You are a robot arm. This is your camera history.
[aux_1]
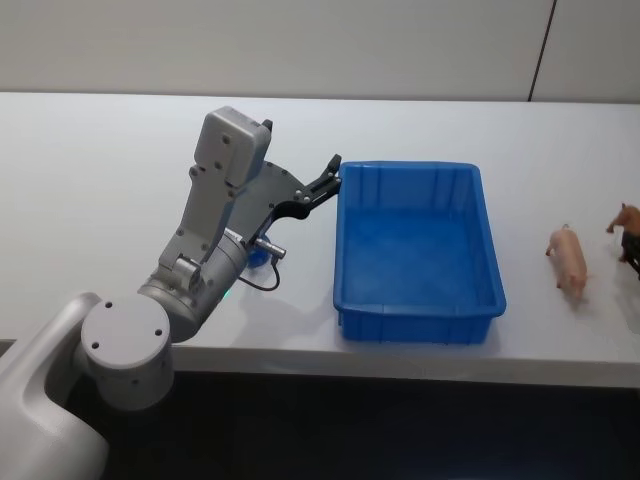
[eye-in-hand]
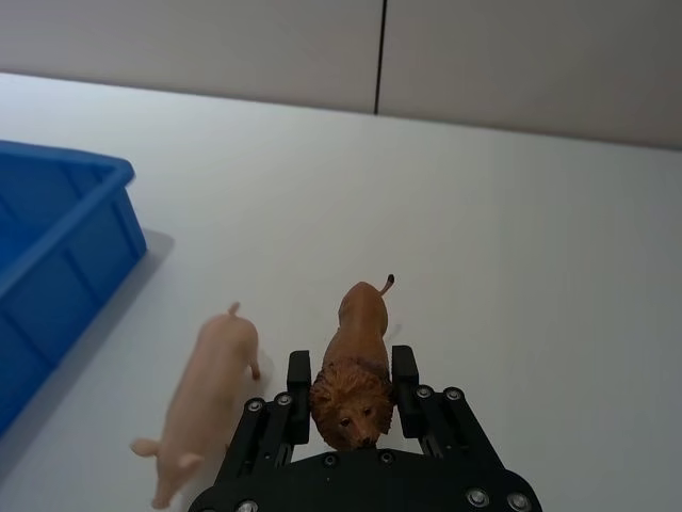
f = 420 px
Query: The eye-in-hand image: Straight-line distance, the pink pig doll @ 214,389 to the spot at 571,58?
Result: 43.0 centimeters.
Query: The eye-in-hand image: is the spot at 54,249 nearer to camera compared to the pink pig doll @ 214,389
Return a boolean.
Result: False
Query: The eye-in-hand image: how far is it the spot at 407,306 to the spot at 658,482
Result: 15.8 centimeters.
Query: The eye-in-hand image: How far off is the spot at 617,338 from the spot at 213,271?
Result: 27.6 centimeters.
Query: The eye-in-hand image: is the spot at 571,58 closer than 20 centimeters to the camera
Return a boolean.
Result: False
